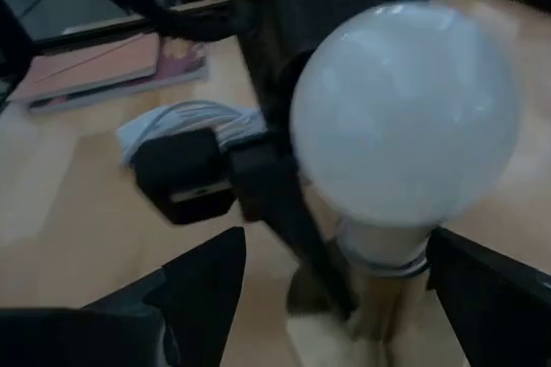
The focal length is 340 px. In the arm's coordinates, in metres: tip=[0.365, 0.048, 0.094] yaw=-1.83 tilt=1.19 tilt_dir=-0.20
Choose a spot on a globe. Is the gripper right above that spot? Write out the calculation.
Globe: at (403, 121)
Going straight down, the gripper lands at: (347, 351)
Offset right in the picture ≈ 0.017 m
Offset up in the picture ≈ -0.006 m (as if seen from straight overhead; perspective puts the point's pixel above the landing spot)
Picture right, in the arm's axes = (cos(yaw), sin(yaw)) = (cos(-1.83), sin(-1.83)) = (-0.256, -0.967)
Picture up, in the arm's axes = (-sin(yaw), cos(yaw)) = (0.967, -0.256)
Move = offset right × picture right + offset up × picture up = 0.017 × (-0.256, -0.967) + (-0.006) × (0.967, -0.256) = (-0.010, -0.015) m
New position = tip + move = (0.365, 0.048) + (-0.010, -0.015) = (0.355, 0.033) m
Distance to move = √((-0.010)² + (-0.015)²) = 0.018 m
Lined up (within 0.02 m)? 0.018 < 0.02, so yes
